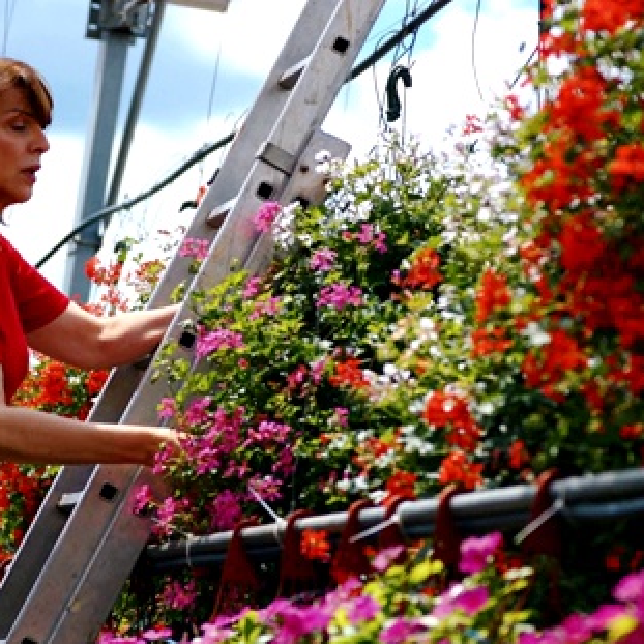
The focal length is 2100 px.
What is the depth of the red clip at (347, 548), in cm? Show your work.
Edges: (353, 503), (347, 579)
Actual span ≈ 13.6 cm
Span in the image = sqrt((353 - 347)^2 + (579 - 503)^2) = 76 px
Distance from the camera = focal length * actual span / span in the image = 2100 * 13.6 / 76 = 375.8 cm
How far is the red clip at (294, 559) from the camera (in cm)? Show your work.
Edges: (300, 510), (295, 592)
Actual span ≈ 15.5 cm
Span in the image = sqrt((300 - 295)^2 + (592 - 510)^2) = 82 px
Distance from the camera = focal length * actual span / span in the image = 2100 * 15.5 / 82 = 397.0 cm
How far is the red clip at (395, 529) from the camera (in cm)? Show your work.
Edges: (398, 497), (391, 546)
Actual span ≈ 8.5 cm
Span in the image = sqrt((398 - 391)^2 + (546 - 497)^2) = 49 px
Distance from the camera = focal length * actual span / span in the image = 2100 * 8.5 / 49 = 364.3 cm
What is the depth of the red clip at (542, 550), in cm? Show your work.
Edges: (549, 469), (549, 613)
Actual span ≈ 21.9 cm
Span in the image = 613 - 469 = 144 px
Distance from the camera = focal length * actual span / span in the image = 2100 * 21.9 / 144 = 319.4 cm
